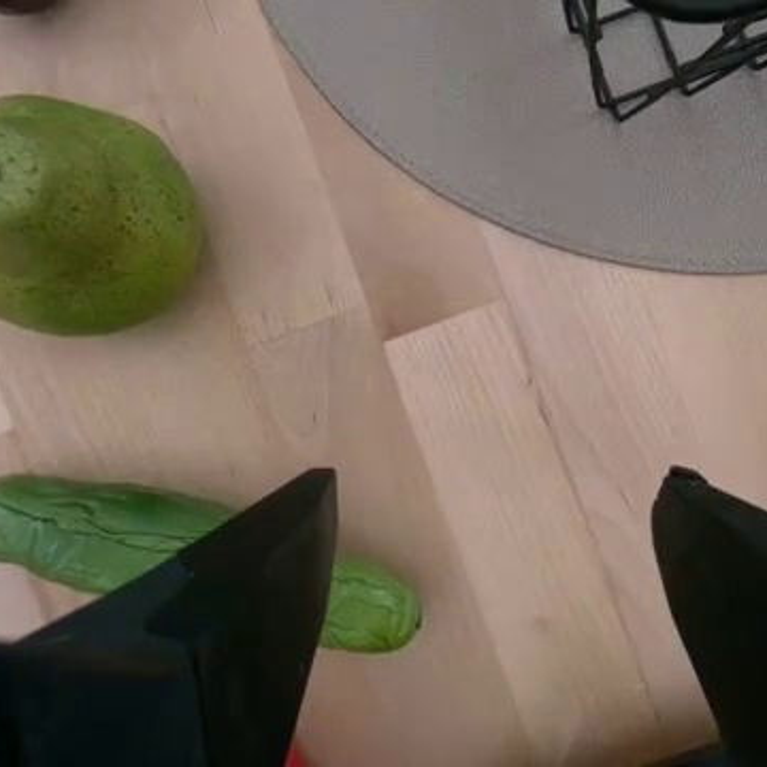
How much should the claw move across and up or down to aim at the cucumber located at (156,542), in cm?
left: 9.4 centimeters, then down: 6.4 centimeters
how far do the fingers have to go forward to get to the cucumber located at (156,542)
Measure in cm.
8.6 centimeters
